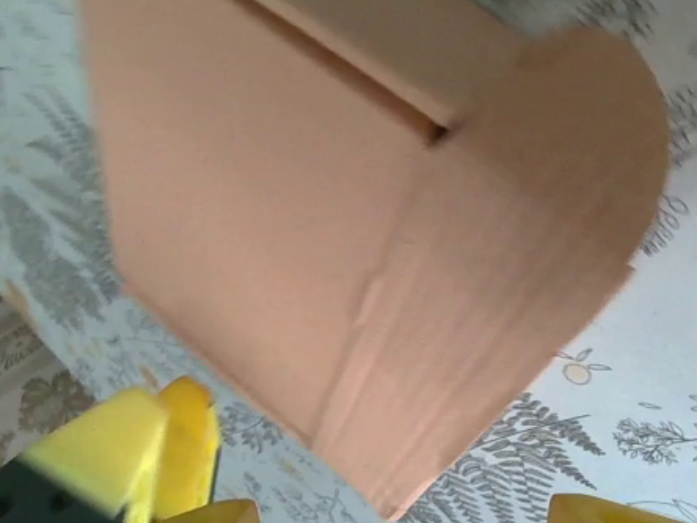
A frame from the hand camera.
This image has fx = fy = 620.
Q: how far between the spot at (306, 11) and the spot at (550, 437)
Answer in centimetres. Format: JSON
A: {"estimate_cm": 15.2}
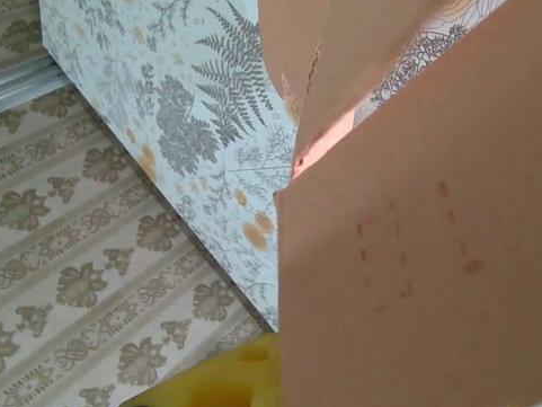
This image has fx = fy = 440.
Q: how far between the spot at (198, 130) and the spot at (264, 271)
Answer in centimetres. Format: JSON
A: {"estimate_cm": 19.7}
